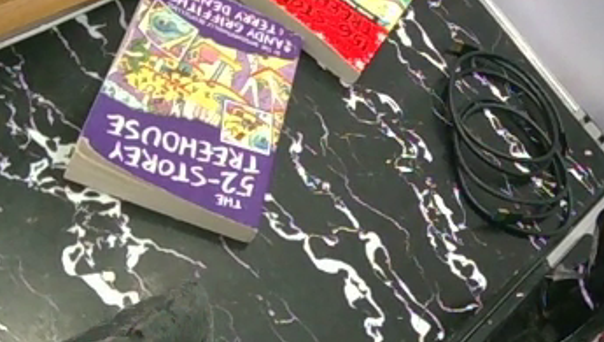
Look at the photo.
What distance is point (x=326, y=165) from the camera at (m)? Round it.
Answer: Approx. 0.63 m.
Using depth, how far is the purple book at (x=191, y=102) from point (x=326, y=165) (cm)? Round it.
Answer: Approx. 12 cm.
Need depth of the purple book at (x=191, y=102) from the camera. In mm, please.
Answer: Approx. 578 mm.
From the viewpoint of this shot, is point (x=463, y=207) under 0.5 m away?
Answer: No.
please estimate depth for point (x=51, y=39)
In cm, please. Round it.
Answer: Approx. 59 cm.
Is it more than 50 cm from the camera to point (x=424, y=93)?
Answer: Yes.
